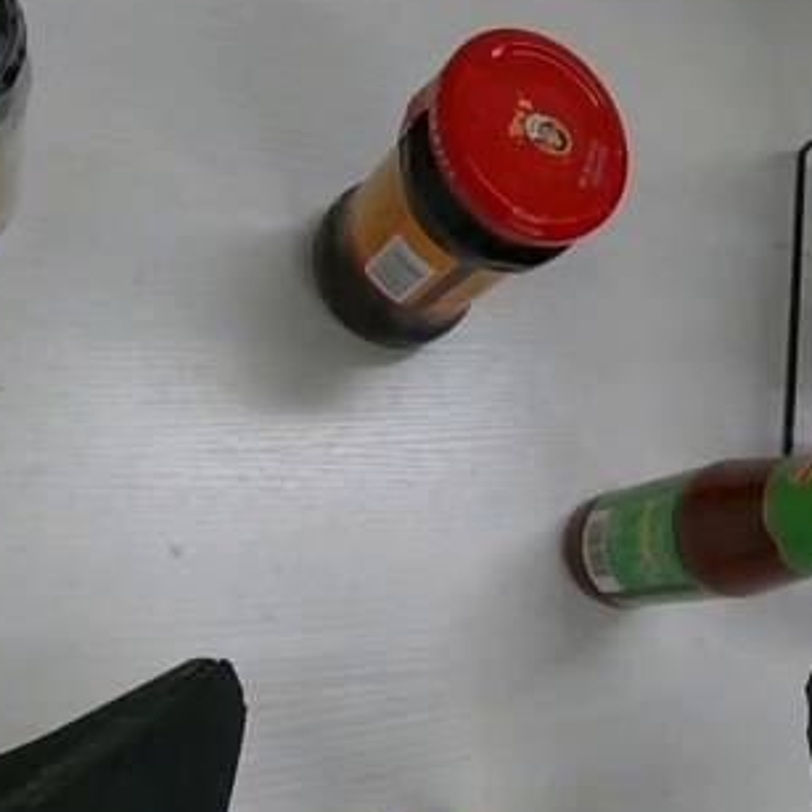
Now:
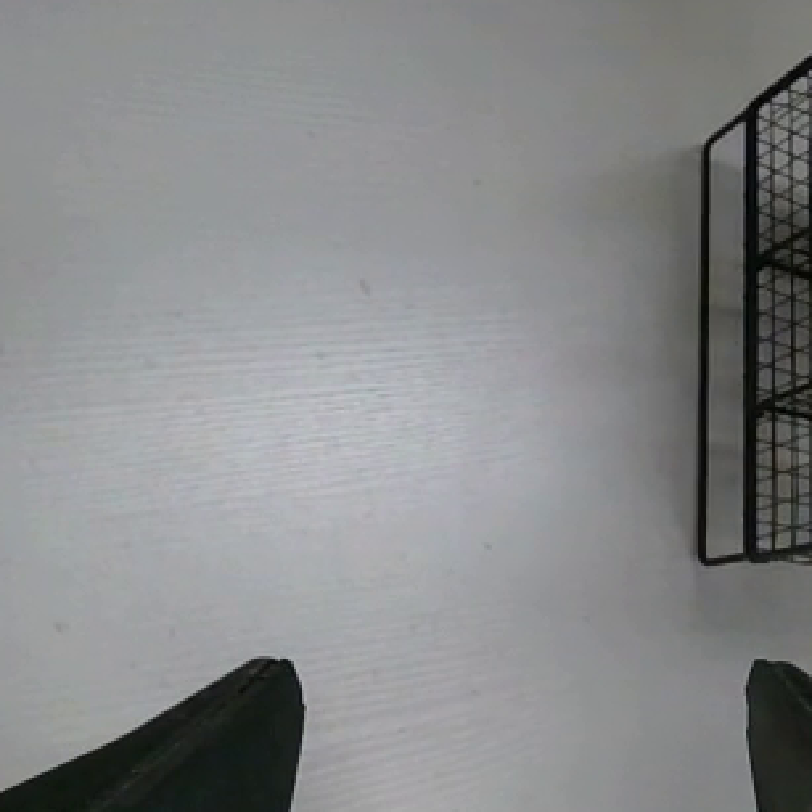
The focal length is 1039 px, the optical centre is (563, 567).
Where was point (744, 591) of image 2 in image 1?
[810, 590]
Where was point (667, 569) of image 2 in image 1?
hidden
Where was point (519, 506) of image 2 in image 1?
[612, 479]
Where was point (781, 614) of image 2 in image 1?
out of view
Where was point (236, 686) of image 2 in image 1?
on the gripper
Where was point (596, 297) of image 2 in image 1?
[694, 286]
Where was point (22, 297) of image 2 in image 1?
[163, 229]
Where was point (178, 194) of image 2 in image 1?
[315, 145]
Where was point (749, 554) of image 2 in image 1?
out of view
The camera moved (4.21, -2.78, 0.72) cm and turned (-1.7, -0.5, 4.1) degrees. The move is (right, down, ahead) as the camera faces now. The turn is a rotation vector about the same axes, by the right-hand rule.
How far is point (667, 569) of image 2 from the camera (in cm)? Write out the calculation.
Match in image 1: hidden, so can't triangulate
Depth ≈ 49.8 cm
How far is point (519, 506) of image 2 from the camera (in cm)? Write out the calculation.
Match in image 1: (612, 479)
Lens distortion: small
With the camera's turn undone = (612, 479) rotated by (1.7, 0.5, -4.1) degrees = (614, 444)
Disparity in x = 614 - 519 = 95 px
Pixels from centre = 614 - 563 = 51 px
Depth = (focal length * move right - pixels from centre * move ahead) / disparity = (1039 * 4.21 - 51 * 0.72) / 95 = (4374.19 - 36.72) / 95 = 4337.47 / 95 = 45.7 cm
